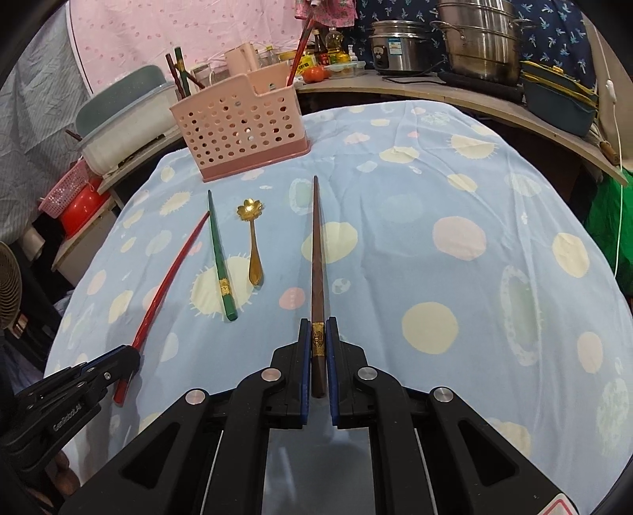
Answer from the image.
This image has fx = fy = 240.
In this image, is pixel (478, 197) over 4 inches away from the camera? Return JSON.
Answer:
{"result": true}
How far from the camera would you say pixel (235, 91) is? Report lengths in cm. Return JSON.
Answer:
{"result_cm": 25.2}
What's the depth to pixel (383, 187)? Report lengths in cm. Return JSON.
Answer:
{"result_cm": 23.1}
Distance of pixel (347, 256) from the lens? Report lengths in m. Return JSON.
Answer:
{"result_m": 0.185}
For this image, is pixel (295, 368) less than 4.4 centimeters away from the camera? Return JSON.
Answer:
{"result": false}
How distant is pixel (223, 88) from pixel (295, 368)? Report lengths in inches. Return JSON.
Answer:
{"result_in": 13.4}
